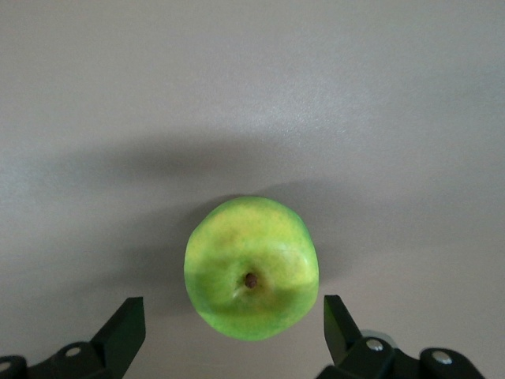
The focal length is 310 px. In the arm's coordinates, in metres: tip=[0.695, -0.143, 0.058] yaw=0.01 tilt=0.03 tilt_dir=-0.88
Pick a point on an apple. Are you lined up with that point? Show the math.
Apple: pixel (251, 268)
Spot straight below the gripper: (234, 301)
Error right in the image ≈ 0.009 m
Error up in the image ≈ 0.018 m
Image right, in the arm's axes = (cos(yaw), sin(yaw)) = (cos(0.01), sin(0.01)) = (1.000, 0.010)
Image up, in the arm's axes = (-sin(yaw), cos(yaw)) = (-0.010, 1.000)
Move = error right × image right + error up × image up = 0.009 × (1.000, 0.010) + 0.018 × (-0.010, 1.000) = (0.009, 0.018) m
Target = tip + move = (0.695, -0.143) + (0.009, 0.018) = (0.704, -0.125) m
Distance to move = √(0.009² + 0.018²) = 0.02012 m
Lined up (within 0.02 m)? 0.02012 ≥ 0.02, so no
